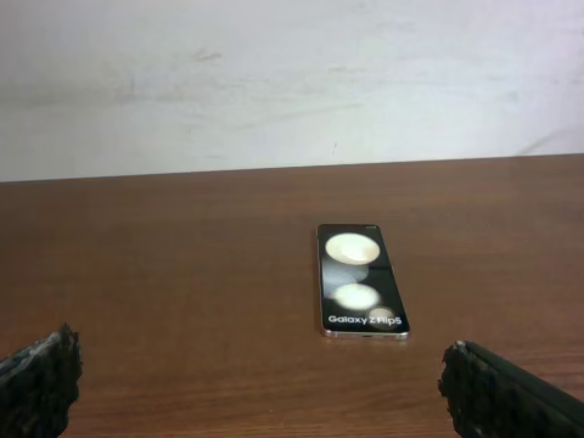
**What's the camera-distance offset of point (12, 187) beyond point (431, 374)? [centimetres] Just the number.**
27.7

**What's the camera-distance offset of point (246, 35) beyond point (400, 338)? [centimetres] Just the number.**
20.3

**What's the camera-distance offset of point (422, 56) beyond point (32, 398)? [centimetres] Just the number.**
49.0

**What is the depth value of point (97, 269)? [centimetres] Just the number.**
40.1

**What's the 3D distance point (422, 56) to point (12, 187)? [centimetres] Just the number.**
63.2

**Say how far point (400, 338) is from point (97, 269). [centimetres] Just the number.**
30.4

